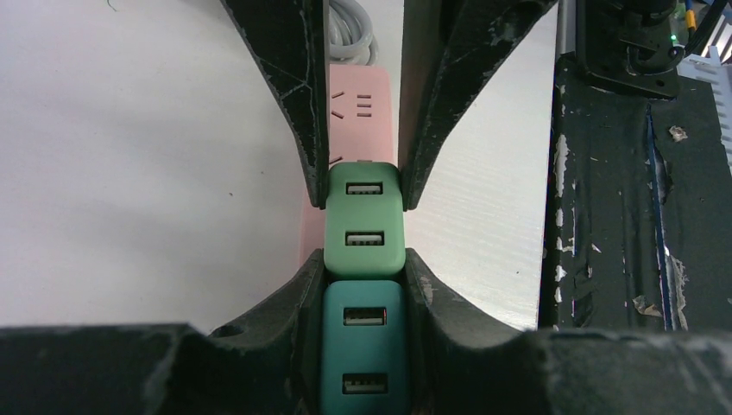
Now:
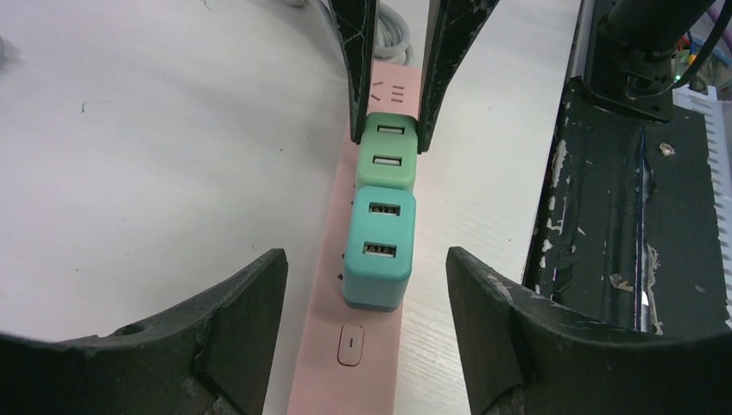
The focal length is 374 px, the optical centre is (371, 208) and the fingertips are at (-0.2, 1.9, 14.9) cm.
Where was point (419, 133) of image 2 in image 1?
[405, 191]
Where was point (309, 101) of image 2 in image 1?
[259, 122]
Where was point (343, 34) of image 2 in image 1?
[279, 87]
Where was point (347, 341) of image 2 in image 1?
out of view
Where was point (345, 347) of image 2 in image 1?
out of view
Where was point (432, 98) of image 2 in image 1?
[424, 155]
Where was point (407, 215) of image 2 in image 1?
[396, 320]
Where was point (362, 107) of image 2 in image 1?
[322, 168]
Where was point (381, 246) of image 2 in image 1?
[366, 377]
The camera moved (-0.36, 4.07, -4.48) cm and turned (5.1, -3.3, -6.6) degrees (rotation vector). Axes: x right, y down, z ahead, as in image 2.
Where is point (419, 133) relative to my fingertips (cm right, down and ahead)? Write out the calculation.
In image 1: (405, 191)
Lens distortion: small
Corrected for the turn = (405, 191) rotated by (-5.1, 3.3, 6.6) degrees = (427, 230)
Parallax in y = 230 - 133 = 97 px
Pixels from centre = 230 - 208 = 22 px
Depth = (focal length · move down - pixels from centre · move ahead) / parallax = (374 · 4.07 - 22 · (-4.48)) / 97 = (1522.18 - (-98.56)) / 97 = 1620.74 / 97 = 16.7 cm
Right of the camera = (x - centre x) · depth / focal length = (419 - 371) · 16.7 / 374 = 2.1 cm
Down from the camera = (y - centre y) · depth / focal length = (133 - 208) · 16.7 / 374 = -3.3 cm
Offset = (right, down, depth) - fingertips = (2.1, -3.3, 16.7) - (-0.2, 1.9, 14.9) = (2.3, -5.2, 1.8) cm
Would closing now pinch that exact spot? no
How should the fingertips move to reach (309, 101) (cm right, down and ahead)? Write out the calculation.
In image 1: (259, 122)
Lens distortion: small
Corrected for the turn = (259, 122) rotated by (-5.1, 3.3, 6.6) degrees = (292, 147)
Parallax in y = 147 - 101 = 46 px
Pixels from centre = 147 - 208 = -61 px
Depth = (focal length · move down - pixels from centre · move ahead) / parallax = (374 · 4.07 - (-61) · (-4.48)) / 46 = (1522.18 - 273.28) / 46 = 1248.9 / 46 = 27.2 cm
Right of the camera = (x - centre x) · depth / focal length = (309 - 371) · 27.2 / 374 = -4.5 cm
Down from the camera = (y - centre y) · depth / focal length = (101 - 208) · 27.2 / 374 = -7.8 cm
Offset = (right, down, depth) - fingertips = (-4.5, -7.8, 27.2) - (-0.2, 1.9, 14.9) = (-4.3, -9.7, 12.3) cm
Would closing now pinch that exact spot? no
